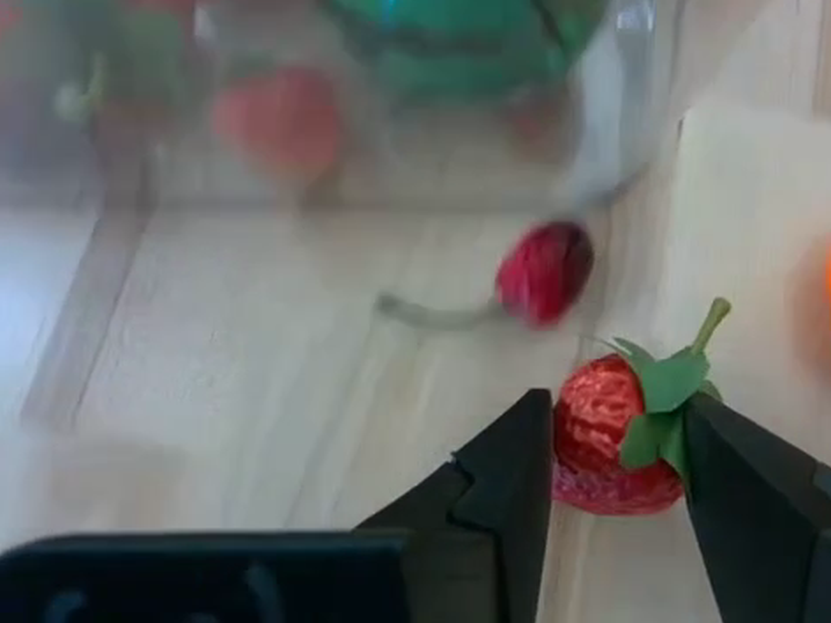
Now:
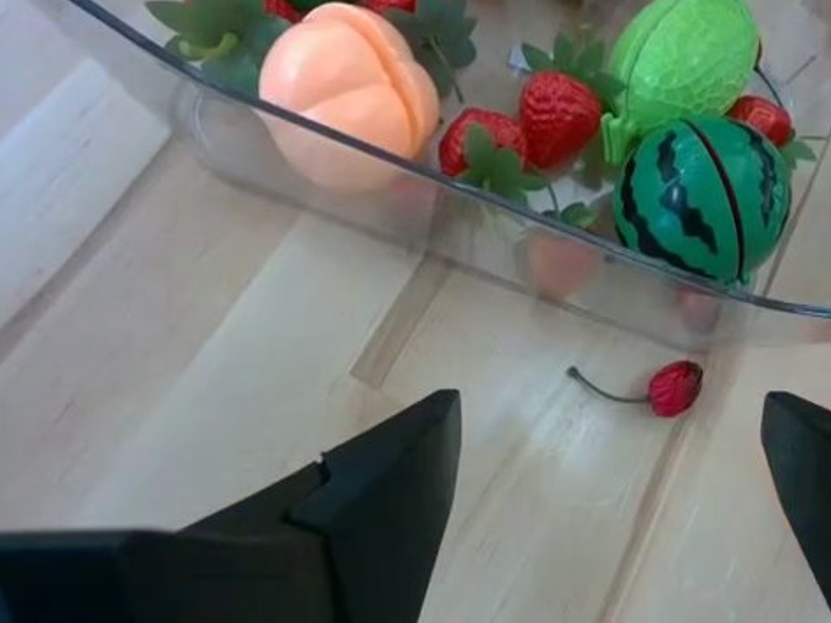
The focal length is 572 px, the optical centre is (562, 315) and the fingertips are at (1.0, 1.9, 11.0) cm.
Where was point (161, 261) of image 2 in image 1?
out of view
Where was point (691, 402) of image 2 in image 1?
[576, 287]
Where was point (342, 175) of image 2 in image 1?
out of view
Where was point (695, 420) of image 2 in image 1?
[615, 316]
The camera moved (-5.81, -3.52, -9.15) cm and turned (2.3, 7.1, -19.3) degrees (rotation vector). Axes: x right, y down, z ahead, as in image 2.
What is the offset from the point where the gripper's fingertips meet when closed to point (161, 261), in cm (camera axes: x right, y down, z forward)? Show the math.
Same point in image 1: out of view, so can't triangulate
Estimated depth ≈ 18.8 cm
Right of the camera ≈ -13.4 cm
Down from the camera ≈ -1.8 cm
Offset = (right, down, depth) − fingertips = (-13.4, -1.8, 18.8) − (1.0, 1.9, 11.0) = (-14.4, -3.7, 7.8) cm
Between the fingers? no
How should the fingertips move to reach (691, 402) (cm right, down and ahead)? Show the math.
Same point in image 1: (576, 287)
Lens distortion: small
Without the rotation = (576, 287) rotated by (-2.3, -7.1, 19.3) degrees = (511, 304)
Parallax in x = 511 − 691 = -180 px
Pixels from centre = 511 − 562 = -51 px
Depth = (focal length × move right − pixels from centre × move ahead) ÷ parallax = (572 × (-5.81) − (-51) × (-9.15)) ÷ (-180) = (-3323.32 − 466.65) ÷ (-180) = -3789.97 ÷ (-180) = 21.1 cm
Right of the camera = (x − centre x) × depth ÷ focal length = (691 − 562) × 21.1 ÷ 572 = 4.8 cm
Down from the camera = (y − centre y) × depth ÷ focal length = (402 − 315) × 21.1 ÷ 572 = 3.2 cm
Offset = (right, down, depth) − fingertips = (4.8, 3.2, 21.1) − (1.0, 1.9, 11.0) = (3.8, 1.3, 10.1) cm
Between the fingers? no
